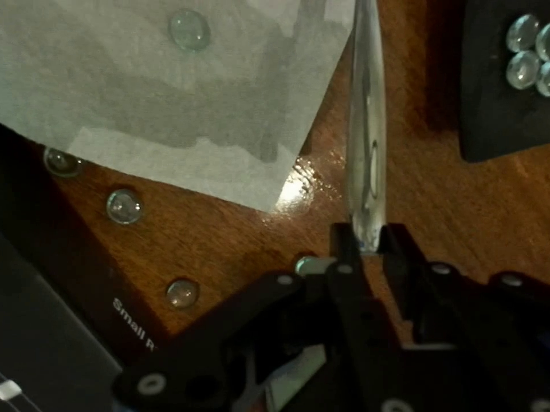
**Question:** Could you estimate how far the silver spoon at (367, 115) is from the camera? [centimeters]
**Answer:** approximately 14.0cm

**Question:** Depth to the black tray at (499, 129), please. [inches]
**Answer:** approximately 8.9in

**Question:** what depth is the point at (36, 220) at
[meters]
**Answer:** approximately 0.183m

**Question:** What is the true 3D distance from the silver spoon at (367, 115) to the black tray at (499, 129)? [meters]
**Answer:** approximately 0.126m

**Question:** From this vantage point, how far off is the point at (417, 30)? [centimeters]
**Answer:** approximately 22.3cm

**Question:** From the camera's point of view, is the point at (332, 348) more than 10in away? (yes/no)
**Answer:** no

